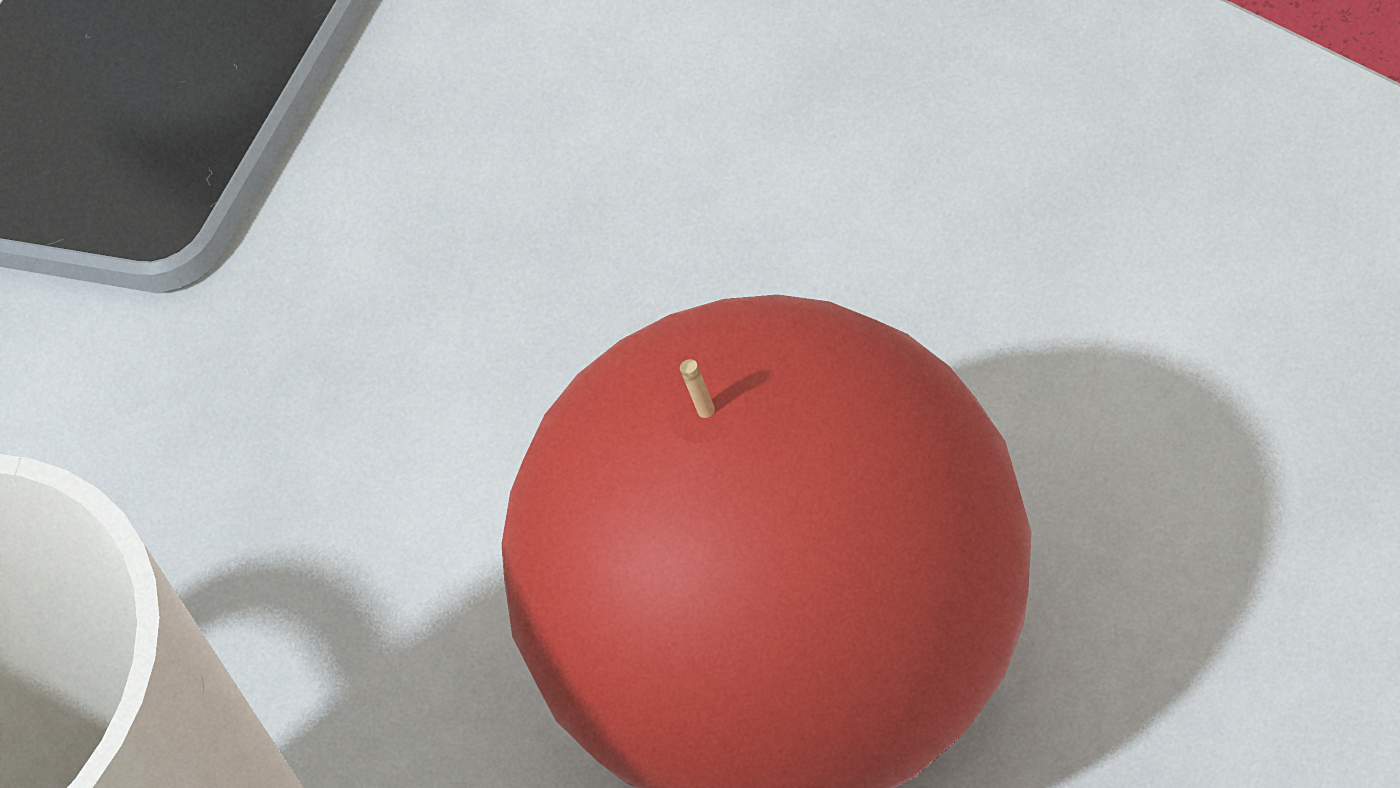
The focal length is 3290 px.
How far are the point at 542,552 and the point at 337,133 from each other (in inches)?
6.97

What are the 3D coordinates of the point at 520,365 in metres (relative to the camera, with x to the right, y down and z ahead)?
(-0.032, -0.005, 0.578)

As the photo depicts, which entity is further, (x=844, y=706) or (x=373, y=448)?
(x=373, y=448)

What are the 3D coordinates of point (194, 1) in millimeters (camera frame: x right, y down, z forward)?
(-99, -77, 647)

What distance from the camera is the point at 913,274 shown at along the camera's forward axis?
56.8 cm

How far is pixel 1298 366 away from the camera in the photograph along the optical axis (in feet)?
1.755

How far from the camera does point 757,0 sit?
0.619m

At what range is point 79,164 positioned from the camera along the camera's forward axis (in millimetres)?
626

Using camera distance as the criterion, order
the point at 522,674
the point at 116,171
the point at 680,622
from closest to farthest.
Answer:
the point at 680,622 < the point at 522,674 < the point at 116,171

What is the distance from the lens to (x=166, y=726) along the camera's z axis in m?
0.419

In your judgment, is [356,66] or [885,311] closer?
[885,311]

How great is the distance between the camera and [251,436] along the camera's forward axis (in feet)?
1.913

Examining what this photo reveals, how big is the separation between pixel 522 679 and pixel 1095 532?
9.6cm

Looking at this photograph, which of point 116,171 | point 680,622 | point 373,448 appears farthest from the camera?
point 116,171

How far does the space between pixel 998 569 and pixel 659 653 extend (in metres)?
0.051

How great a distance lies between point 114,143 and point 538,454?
0.180 m

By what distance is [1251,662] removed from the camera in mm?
503

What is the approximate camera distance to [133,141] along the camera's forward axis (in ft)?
2.055

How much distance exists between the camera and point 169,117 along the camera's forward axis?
0.628m

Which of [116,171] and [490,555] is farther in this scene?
[116,171]

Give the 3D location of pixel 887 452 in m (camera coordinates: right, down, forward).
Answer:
(0.026, 0.008, 0.461)

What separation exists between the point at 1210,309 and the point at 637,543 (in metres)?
0.133

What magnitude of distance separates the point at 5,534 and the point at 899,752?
0.425 feet
